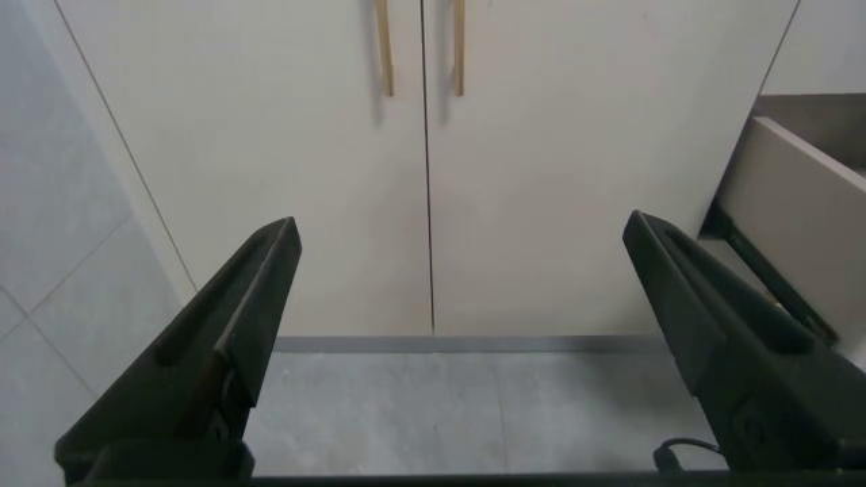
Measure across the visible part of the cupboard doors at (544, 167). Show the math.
Physical size ≈ 39.3 cm
Opposite edges: (429, 167), (724, 167)
Apparent size = 724 - 429 = 295 px
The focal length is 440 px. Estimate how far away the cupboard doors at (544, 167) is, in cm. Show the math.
Distance = focal length × physical size / apparent size = 440 × 39.3 / 295 = 58.6 cm
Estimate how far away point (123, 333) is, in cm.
62.7
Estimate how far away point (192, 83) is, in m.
0.526
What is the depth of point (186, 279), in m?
0.722
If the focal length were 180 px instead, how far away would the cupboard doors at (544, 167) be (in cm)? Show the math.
Distance = focal length × physical size / apparent size = 180 × 39.3 / 295 = 24.0 cm
